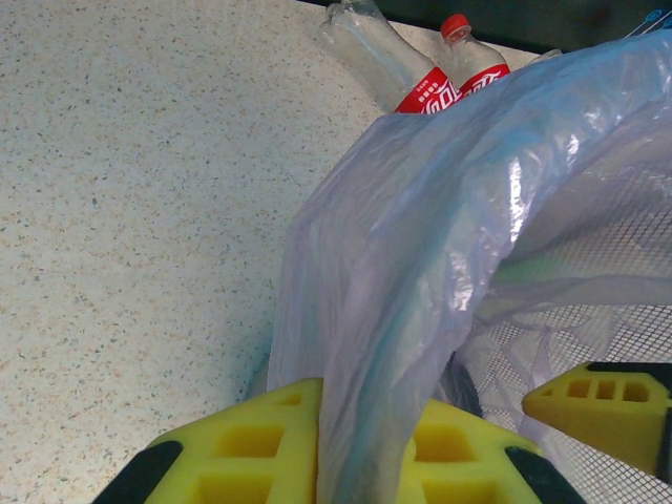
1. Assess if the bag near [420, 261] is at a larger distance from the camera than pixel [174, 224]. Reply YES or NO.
NO
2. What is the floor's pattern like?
Pale with small speckles
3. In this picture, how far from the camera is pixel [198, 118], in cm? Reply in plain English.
36.8 centimeters from the camera.
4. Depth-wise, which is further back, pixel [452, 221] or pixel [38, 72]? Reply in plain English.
Pixel [38, 72], it's more distant.
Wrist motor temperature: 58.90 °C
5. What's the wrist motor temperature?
The wrist motor temperature is 58.90 °C.
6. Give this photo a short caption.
Yellow gripper holding a bin liner's edge
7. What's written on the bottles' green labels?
The labels are red, not green.
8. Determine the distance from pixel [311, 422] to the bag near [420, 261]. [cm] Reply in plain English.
About 3.4 centimeters apart.
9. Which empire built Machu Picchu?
The Inca Empire
